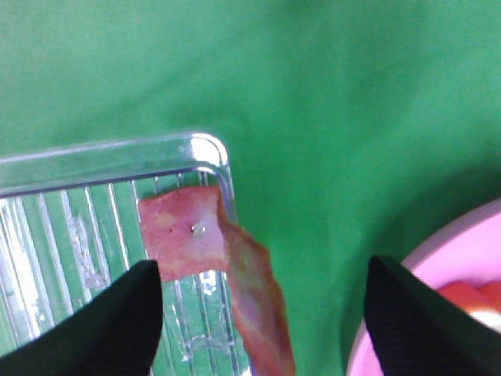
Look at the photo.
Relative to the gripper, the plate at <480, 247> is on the right.
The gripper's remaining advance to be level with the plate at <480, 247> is 0.06 meters.
